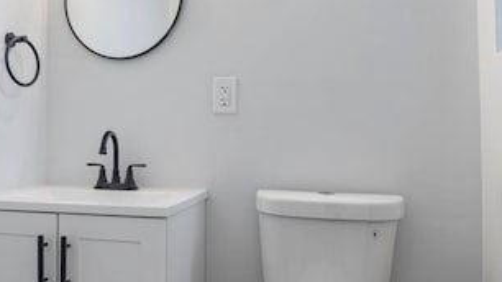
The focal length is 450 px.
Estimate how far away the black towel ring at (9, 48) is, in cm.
150.7
